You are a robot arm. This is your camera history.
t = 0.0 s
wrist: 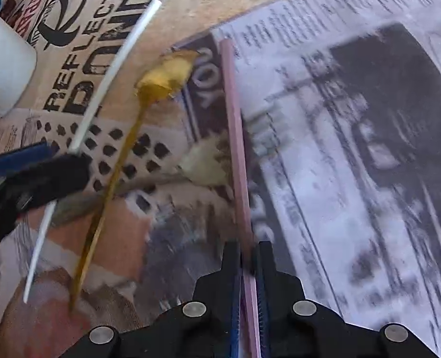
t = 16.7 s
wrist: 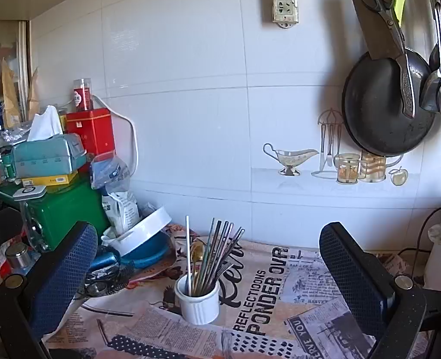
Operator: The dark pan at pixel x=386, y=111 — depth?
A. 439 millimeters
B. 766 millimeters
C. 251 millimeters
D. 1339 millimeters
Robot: A. 439 millimeters
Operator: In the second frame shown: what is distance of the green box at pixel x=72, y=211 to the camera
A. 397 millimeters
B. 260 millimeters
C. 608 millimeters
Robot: C. 608 millimeters
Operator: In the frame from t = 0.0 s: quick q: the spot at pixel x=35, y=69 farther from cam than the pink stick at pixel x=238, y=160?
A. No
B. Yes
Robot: B. Yes
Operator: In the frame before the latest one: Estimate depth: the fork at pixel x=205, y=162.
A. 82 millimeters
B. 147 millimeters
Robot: B. 147 millimeters
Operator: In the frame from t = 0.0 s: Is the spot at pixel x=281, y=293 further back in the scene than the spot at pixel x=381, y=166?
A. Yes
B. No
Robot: B. No
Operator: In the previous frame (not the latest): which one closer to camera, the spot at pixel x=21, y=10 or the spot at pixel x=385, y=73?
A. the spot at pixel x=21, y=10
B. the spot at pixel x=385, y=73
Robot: B. the spot at pixel x=385, y=73
